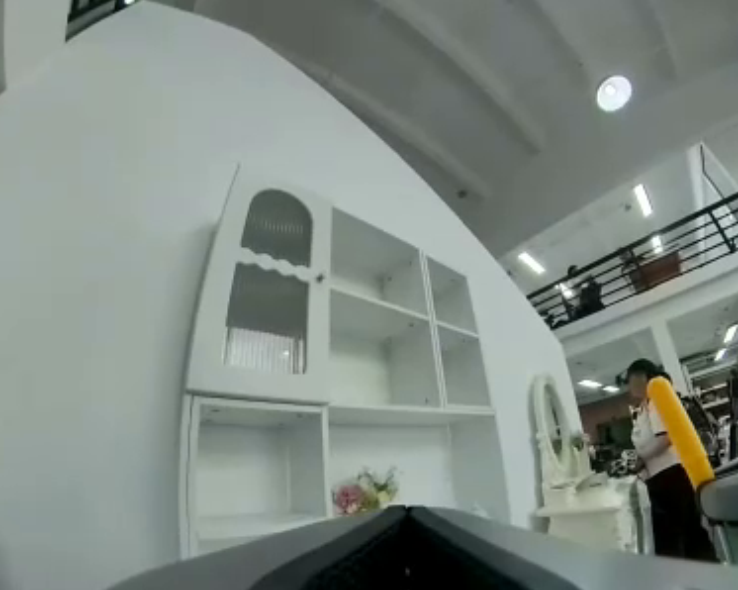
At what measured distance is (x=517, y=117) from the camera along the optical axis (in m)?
4.191

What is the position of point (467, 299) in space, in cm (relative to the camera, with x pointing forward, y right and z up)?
(122.7, 41.4, -1.2)

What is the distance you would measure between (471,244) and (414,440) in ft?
5.109

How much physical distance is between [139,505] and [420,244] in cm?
161.3

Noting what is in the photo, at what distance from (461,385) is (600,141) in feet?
17.256

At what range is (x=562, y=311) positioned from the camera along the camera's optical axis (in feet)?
14.531

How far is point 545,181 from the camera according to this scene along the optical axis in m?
4.714

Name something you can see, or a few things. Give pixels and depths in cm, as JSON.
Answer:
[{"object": "yellow handle", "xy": [679, 430], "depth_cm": 12.0}]

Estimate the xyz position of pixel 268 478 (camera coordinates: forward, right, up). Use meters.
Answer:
(0.670, -0.278, -0.463)

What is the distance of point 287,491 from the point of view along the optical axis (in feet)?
2.199

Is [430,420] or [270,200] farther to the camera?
[430,420]

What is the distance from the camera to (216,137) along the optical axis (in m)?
1.186

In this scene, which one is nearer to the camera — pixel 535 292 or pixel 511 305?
pixel 511 305

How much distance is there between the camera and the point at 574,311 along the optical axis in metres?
4.144

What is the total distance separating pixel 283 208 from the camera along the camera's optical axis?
2.712ft

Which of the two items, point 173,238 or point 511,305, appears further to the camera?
point 511,305

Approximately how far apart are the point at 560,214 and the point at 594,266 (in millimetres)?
1067

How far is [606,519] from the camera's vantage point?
85.9cm
